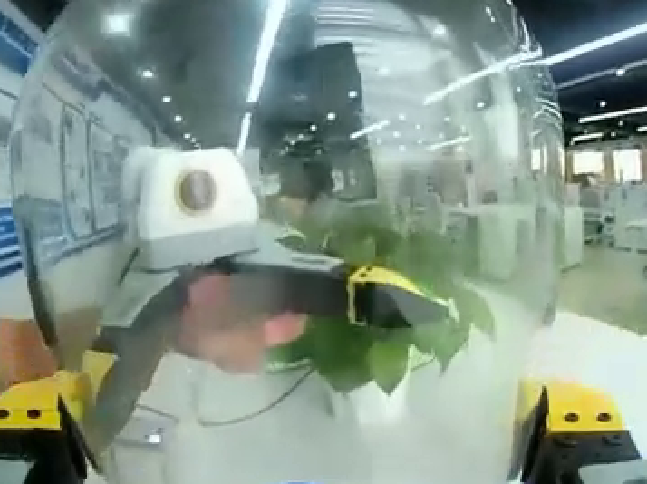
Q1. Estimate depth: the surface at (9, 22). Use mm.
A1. 1644

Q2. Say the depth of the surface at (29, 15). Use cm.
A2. 189.0

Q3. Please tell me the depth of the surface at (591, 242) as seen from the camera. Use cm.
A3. 443.5

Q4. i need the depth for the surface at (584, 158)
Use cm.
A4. 484.4

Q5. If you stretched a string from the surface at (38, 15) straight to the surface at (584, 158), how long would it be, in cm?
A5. 695.1

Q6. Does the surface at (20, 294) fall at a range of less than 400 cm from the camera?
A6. Yep

